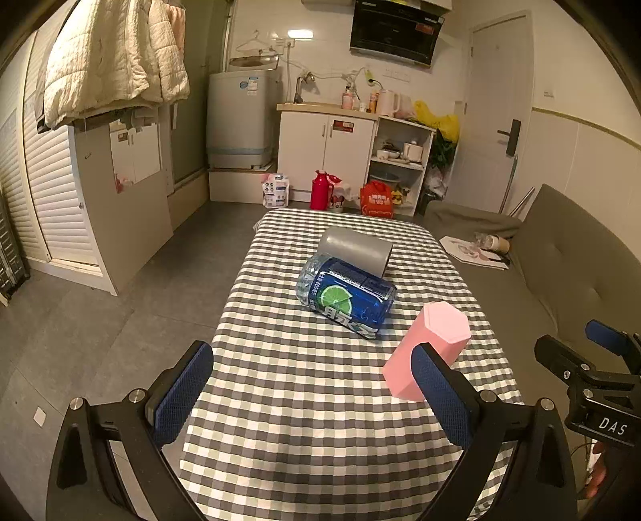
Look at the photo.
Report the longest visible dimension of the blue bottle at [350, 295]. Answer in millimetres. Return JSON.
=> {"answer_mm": 110}
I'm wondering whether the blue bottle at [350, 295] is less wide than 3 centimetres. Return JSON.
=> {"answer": false}
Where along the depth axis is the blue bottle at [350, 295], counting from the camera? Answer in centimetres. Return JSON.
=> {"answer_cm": 27}
